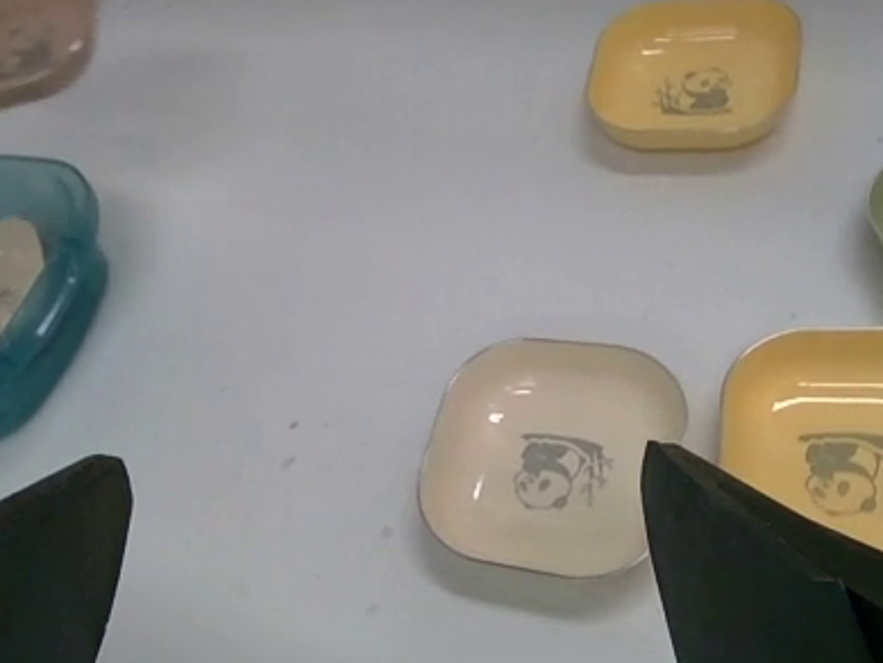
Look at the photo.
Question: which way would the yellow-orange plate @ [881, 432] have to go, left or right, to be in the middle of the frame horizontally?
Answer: left

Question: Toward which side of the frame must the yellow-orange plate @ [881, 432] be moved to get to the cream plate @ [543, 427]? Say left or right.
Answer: left

